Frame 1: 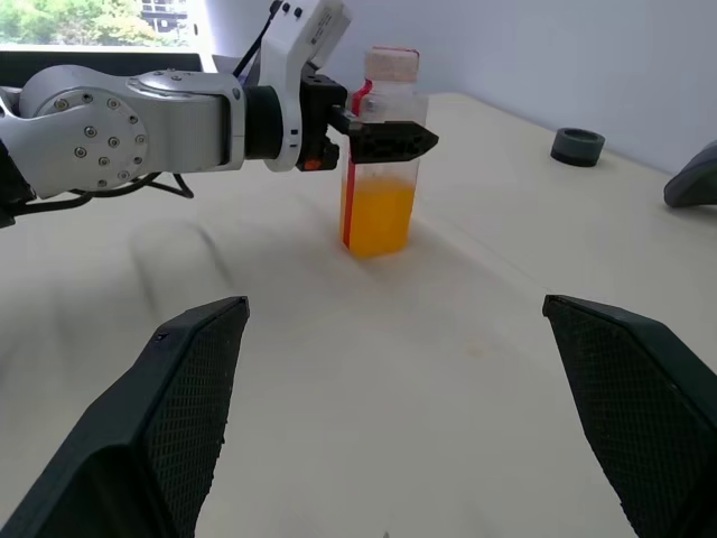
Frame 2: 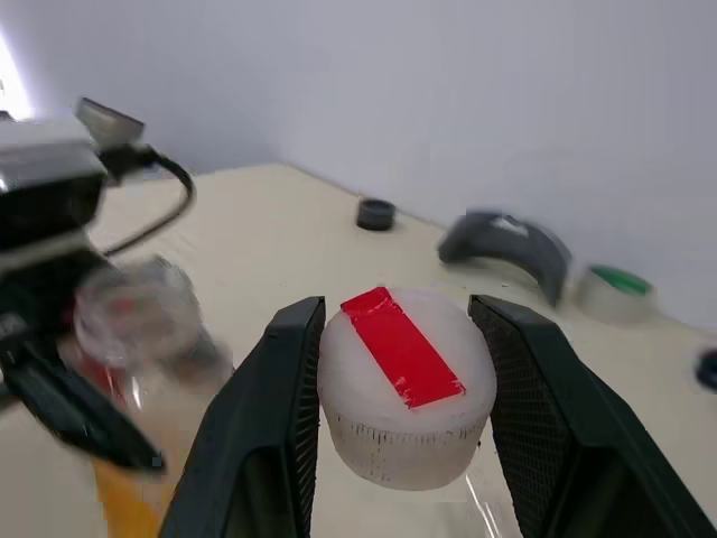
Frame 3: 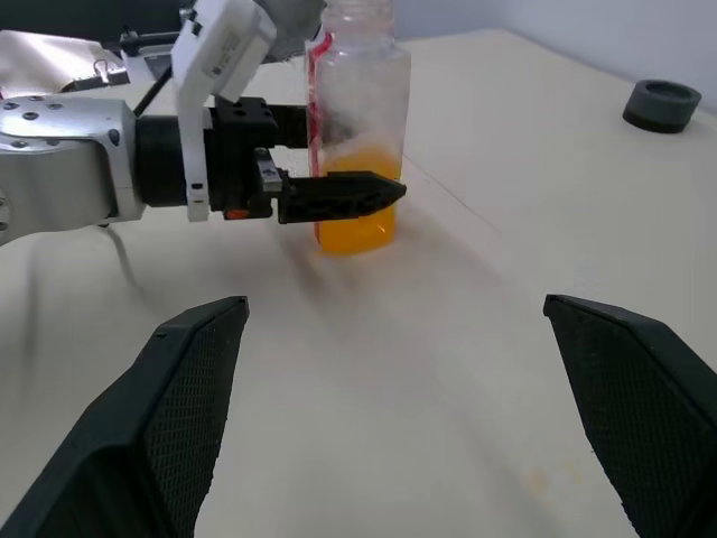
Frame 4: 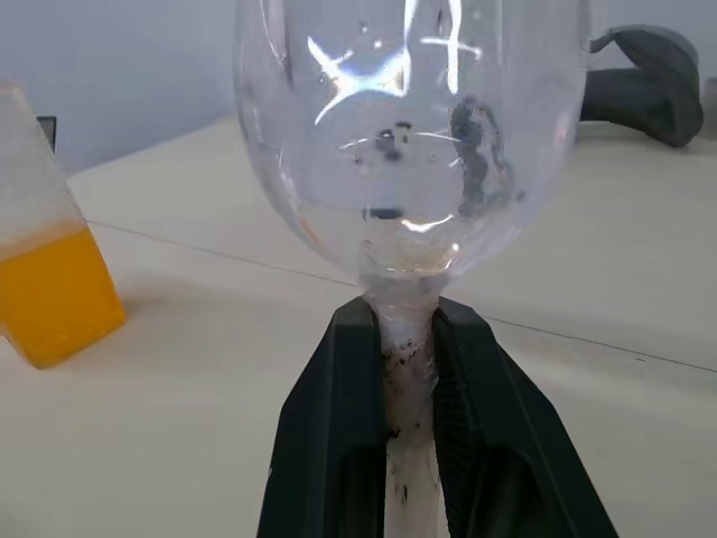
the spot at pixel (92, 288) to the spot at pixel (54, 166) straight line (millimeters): 63
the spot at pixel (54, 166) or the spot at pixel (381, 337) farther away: spot at pixel (54, 166)
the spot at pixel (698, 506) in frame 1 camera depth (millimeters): 61
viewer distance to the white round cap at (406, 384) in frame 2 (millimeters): 77
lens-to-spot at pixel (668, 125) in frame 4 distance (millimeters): 363
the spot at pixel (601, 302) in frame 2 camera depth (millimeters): 517
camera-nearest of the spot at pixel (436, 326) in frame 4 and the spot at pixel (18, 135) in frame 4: spot at pixel (436, 326) in frame 4
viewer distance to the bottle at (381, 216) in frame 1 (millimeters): 342
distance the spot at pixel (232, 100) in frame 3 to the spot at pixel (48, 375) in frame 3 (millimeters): 175
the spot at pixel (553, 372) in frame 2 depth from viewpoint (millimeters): 67
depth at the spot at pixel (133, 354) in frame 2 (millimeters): 132
